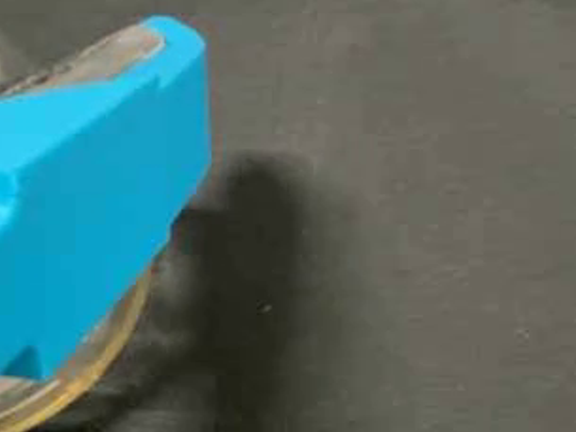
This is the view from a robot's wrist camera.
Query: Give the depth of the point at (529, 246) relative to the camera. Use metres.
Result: 0.198
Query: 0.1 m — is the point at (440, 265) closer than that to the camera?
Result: no
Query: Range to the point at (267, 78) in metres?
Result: 0.243
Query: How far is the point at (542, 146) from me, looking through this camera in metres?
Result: 0.218
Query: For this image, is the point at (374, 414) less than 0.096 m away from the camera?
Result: no
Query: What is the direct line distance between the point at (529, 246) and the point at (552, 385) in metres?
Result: 0.037
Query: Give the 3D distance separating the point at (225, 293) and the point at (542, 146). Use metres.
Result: 0.094
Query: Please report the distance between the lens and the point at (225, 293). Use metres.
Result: 0.195
